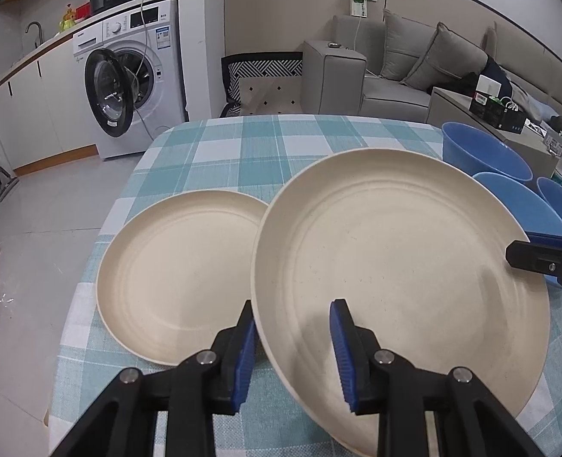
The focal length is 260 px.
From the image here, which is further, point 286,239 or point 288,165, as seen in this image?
point 288,165

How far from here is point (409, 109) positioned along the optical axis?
0.999m

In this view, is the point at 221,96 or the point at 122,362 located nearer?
the point at 122,362

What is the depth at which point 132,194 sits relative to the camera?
338 millimetres

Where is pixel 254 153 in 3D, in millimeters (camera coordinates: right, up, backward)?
(-43, 121, -410)

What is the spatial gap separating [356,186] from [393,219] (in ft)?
0.113

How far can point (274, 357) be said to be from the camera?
0.095 metres

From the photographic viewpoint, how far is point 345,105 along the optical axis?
1.027m

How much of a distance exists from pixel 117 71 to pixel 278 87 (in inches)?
44.25

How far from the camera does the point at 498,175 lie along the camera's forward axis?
0.232 metres

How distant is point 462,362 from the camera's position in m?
0.109

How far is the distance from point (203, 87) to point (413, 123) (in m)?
1.053

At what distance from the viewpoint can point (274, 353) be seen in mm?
97

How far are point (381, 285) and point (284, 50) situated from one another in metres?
1.806

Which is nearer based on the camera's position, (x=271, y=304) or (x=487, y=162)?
(x=271, y=304)

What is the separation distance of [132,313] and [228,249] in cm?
11.6

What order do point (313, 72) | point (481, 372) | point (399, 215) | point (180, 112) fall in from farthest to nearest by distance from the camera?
point (180, 112) → point (313, 72) → point (399, 215) → point (481, 372)

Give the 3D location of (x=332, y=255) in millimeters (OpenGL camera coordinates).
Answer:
(30, -16, -152)

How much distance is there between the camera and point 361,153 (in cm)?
17.5

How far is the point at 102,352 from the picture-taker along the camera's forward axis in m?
0.178

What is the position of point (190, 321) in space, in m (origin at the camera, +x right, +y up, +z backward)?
(-0.079, -0.079, -0.209)

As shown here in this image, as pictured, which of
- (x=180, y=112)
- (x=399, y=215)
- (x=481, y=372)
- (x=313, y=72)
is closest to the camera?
(x=481, y=372)

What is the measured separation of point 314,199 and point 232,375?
119 millimetres
